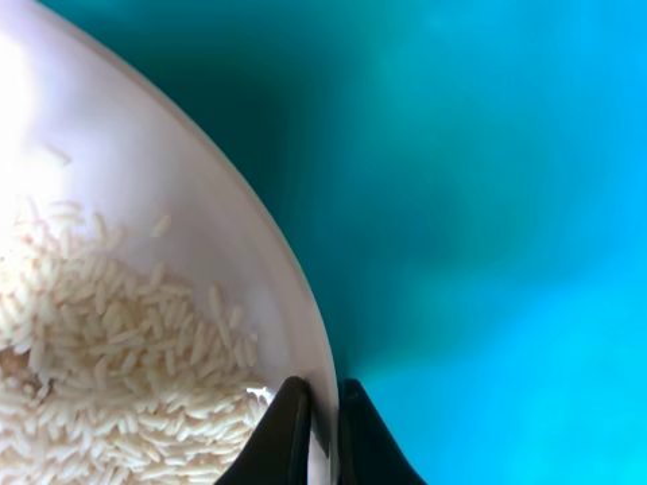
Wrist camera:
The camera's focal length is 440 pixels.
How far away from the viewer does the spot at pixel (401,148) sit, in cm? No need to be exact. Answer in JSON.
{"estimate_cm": 9}
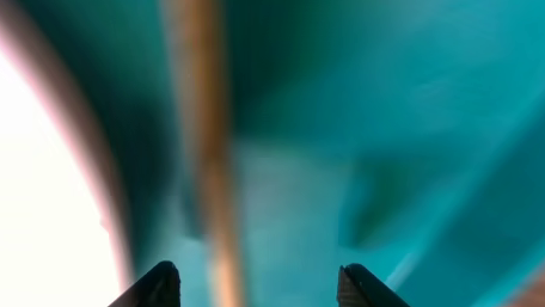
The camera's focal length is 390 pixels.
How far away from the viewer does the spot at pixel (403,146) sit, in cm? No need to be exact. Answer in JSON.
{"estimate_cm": 9}
